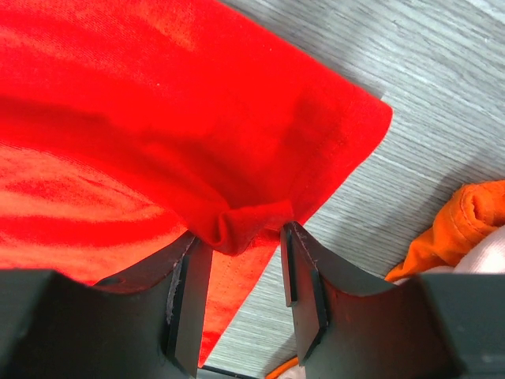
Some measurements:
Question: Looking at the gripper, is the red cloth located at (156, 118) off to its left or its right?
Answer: Pretty sure it's left.

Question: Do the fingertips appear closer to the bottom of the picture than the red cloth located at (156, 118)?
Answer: Yes.

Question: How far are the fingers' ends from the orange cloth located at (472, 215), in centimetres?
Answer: It's 10.0 cm.

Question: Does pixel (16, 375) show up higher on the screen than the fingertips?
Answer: No.

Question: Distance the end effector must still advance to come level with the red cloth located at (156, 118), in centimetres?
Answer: It's 2.6 cm.

